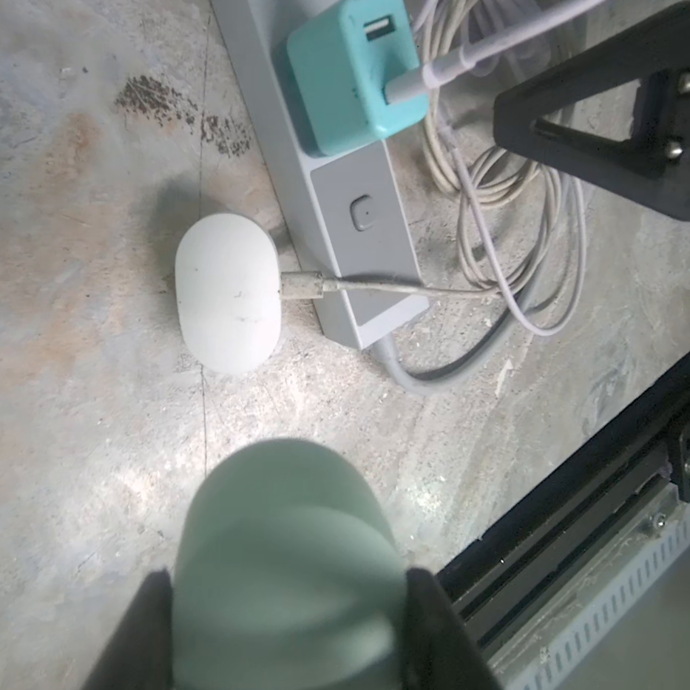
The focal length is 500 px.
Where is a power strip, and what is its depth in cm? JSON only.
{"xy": [350, 251], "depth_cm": 21.3}
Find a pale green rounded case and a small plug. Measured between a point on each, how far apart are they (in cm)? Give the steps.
Pale green rounded case: pixel (283, 512), depth ≈ 8.2 cm
Small plug: pixel (303, 286), depth ≈ 20.9 cm
Difference across the image ≈ 4.0 cm
Depth difference = 20.9 − 8.2 = 12.7 cm
Straight-line distance = √(difference across the image² + depth difference²) = √(4.0² + 12.7²) = 13.3 cm
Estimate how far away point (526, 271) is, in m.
0.28
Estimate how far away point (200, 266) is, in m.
0.19
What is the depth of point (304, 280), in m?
0.21
